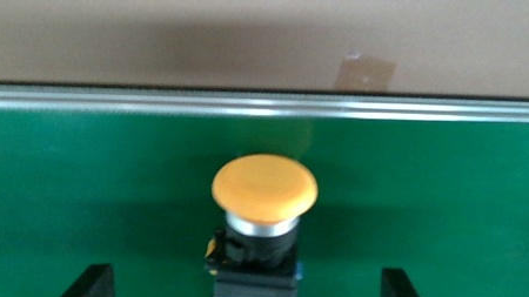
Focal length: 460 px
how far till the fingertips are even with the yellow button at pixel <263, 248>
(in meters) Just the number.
0.024
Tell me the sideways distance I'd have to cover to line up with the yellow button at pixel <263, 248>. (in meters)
0.004 to the right
